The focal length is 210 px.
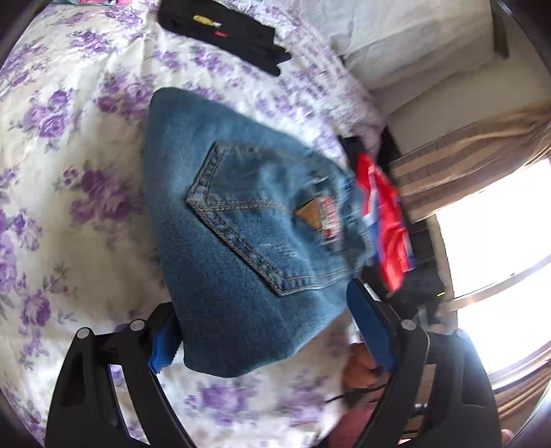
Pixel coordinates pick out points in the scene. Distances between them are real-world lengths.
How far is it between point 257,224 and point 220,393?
12.3 centimetres

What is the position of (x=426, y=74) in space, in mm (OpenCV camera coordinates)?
(715, -707, 601)

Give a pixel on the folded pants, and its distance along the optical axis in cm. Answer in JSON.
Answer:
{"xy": [248, 234], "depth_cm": 11.3}

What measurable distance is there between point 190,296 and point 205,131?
10.2cm

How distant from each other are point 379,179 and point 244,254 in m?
0.57

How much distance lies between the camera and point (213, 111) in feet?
0.43

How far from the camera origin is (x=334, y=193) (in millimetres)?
192

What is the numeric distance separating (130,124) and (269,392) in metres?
0.24

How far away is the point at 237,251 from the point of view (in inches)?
4.10

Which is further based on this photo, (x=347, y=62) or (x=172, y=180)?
(x=347, y=62)

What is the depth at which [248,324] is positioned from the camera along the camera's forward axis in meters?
0.09

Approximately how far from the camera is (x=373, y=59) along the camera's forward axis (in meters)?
0.55

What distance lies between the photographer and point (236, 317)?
0.09 meters

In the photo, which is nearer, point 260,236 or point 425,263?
point 260,236

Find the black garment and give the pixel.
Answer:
(224, 38)

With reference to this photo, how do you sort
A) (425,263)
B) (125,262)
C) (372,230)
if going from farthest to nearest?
1. (425,263)
2. (372,230)
3. (125,262)

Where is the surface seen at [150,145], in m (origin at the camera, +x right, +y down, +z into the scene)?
(-0.075, -0.049, 0.107)

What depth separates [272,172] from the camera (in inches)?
5.68

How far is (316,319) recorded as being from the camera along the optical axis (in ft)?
0.36
